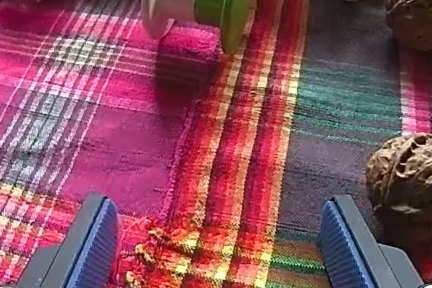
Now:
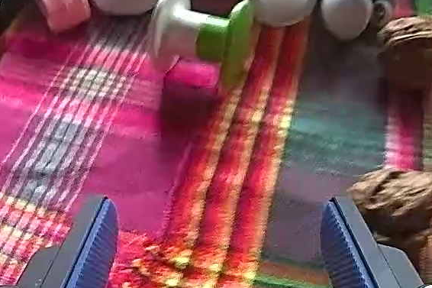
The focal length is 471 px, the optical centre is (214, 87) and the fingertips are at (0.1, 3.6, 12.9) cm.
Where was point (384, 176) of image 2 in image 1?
[410, 142]
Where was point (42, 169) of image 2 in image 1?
[28, 148]
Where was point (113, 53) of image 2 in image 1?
[101, 20]
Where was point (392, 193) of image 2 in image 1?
[422, 160]
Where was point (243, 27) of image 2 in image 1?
out of view
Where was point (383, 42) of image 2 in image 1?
[392, 2]
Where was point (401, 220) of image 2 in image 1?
[431, 189]
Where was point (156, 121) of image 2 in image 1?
[152, 91]
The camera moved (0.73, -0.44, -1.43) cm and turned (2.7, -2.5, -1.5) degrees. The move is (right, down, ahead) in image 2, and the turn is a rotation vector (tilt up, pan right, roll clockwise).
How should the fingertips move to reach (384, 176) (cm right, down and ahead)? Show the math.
Match in image 1: (410, 142)
Lens distortion: large, but it has little effect on this depth
Without the rotation = (410, 142) rotated by (-2.7, 2.5, 1.5) degrees = (434, 171)
Disparity in x = 434 - 384 = 50 px
Pixels from centre = 434 - 214 = 220 px
Depth = (focal length × move right - pixels from centre × move ahead) / disparity = (471 × 0.73 - 220 × (-1.43)) / 50 = (343.83 - (-314.6)) / 50 = 658.43 / 50 = 13.2 cm
Right of the camera ≈ 5.1 cm
Down from the camera ≈ 2.6 cm
From the fingertips = (right, down, depth) - fingertips = (5.1, 2.6, 13.2) - (0.1, 3.6, 12.9) = (5.0, -1.0, 0.3) cm
Between the fingers? maybe
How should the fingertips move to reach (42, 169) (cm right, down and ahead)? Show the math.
Match in image 1: (28, 148)
Lens distortion: too large to triangulate
Depth by eye ≈ 15.7 cm
Right of the camera ≈ -6.1 cm
Down from the camera ≈ 2.9 cm
From the fingertips = (right, down, depth) - fingertips = (-6.1, 2.9, 15.7) - (0.1, 3.6, 12.9) = (-6.2, -0.7, 2.8) cm
Between the fingers? no
